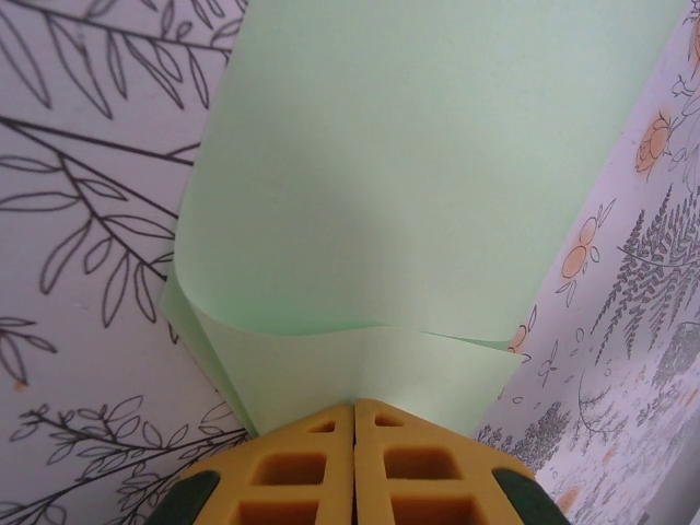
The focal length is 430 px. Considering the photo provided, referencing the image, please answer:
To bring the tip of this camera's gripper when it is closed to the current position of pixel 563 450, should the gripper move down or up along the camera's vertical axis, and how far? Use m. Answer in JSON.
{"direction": "down", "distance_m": 0.055}

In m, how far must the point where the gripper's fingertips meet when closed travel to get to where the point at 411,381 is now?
0.02

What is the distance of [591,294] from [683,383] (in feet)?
0.87

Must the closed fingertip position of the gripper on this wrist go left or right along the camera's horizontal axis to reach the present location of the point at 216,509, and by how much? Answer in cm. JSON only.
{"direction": "left", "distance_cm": 1.9}

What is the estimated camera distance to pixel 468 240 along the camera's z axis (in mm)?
96

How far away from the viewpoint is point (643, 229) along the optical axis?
0.511 ft

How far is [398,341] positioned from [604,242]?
0.09m

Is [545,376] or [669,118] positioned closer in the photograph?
[669,118]

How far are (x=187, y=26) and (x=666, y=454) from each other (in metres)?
0.56

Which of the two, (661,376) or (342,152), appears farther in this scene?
(661,376)

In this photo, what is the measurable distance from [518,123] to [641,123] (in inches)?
2.32

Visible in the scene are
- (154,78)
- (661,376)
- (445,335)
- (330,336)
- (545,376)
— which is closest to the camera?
(154,78)

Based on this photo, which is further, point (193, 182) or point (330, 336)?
point (330, 336)

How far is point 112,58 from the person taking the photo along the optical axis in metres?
0.04

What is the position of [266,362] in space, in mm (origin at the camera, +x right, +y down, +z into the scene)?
(-14, 17, 74)

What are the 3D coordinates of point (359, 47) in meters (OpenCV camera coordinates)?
(0.002, -0.031, 0.062)

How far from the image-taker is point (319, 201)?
0.07m

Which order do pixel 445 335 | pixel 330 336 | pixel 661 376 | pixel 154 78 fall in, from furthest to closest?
pixel 661 376 > pixel 445 335 > pixel 330 336 > pixel 154 78

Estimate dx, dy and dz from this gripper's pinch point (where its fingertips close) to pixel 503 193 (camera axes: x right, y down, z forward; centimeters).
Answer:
(3.4, -5.1, 0.3)

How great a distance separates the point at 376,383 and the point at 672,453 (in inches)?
20.75

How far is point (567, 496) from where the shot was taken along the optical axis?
24.8cm

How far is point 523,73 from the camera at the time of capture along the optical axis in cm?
8.5

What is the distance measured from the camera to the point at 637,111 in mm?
118

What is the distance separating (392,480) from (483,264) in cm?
5.8

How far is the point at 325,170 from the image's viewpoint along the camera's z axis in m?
0.07

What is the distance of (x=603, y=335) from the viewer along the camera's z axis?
0.573 ft

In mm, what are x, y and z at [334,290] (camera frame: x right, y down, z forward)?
(-2, 5, 78)
